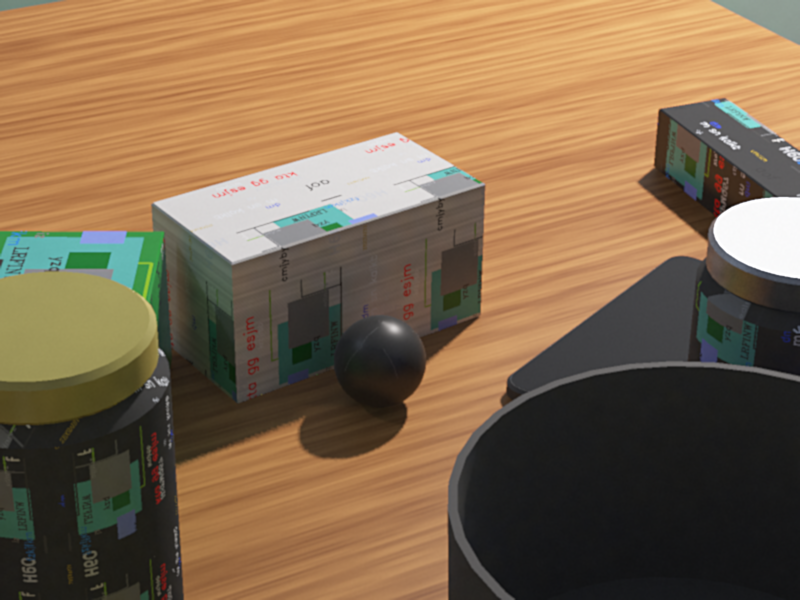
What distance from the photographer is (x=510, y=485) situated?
2.055ft

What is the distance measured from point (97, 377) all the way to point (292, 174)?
0.31 m

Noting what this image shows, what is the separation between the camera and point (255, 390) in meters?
0.79

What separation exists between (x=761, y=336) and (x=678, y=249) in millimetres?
258

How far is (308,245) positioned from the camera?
774 millimetres

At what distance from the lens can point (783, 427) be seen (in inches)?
25.15

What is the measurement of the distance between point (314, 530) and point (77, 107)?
1.438ft

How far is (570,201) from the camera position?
3.159ft

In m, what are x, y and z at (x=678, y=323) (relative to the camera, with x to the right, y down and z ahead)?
(0.128, 0.011, 0.835)

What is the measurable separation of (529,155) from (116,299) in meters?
0.48

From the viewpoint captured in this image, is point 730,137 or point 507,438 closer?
point 507,438

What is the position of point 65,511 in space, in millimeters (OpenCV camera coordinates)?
(-100, 63, 544)

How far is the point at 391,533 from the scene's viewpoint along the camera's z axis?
2.322 feet

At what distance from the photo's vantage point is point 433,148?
1.02 metres

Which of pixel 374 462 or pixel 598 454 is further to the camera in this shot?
pixel 374 462

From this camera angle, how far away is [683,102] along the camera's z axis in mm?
1079

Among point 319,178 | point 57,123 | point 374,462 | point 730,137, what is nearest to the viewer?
point 374,462
